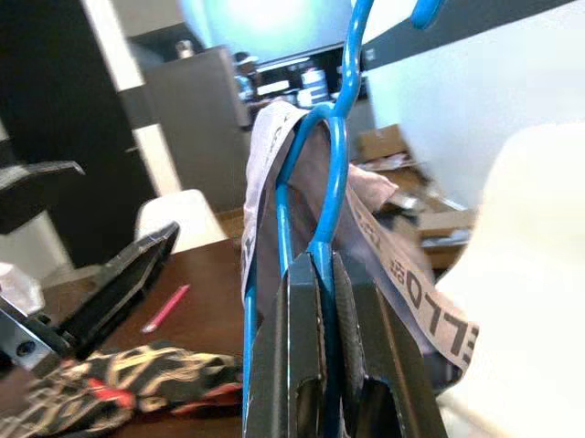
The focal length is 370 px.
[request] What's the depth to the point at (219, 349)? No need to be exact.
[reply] 474 mm
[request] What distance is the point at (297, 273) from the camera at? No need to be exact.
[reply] 87 mm
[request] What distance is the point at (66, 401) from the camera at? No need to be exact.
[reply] 406 mm
